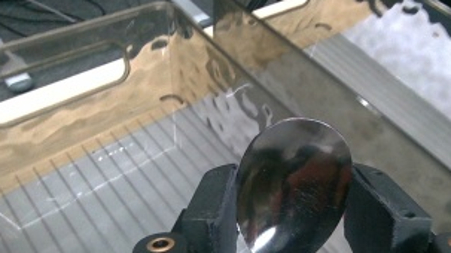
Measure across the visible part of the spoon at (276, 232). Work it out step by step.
True size ≈ 2.7 cm
Opposite edges: (240, 232), (332, 232)
Apparent size = 332 - 240 = 92 px
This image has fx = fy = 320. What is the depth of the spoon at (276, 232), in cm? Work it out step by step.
Distance = focal length × true size / apparent size = 320 × 2.7 / 92 = 9.4 cm
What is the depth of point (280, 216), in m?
0.094
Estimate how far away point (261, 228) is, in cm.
9.4
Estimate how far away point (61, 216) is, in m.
0.188
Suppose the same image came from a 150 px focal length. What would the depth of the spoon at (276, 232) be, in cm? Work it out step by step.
Distance = focal length × true size / apparent size = 150 × 2.7 / 92 = 4.4 cm
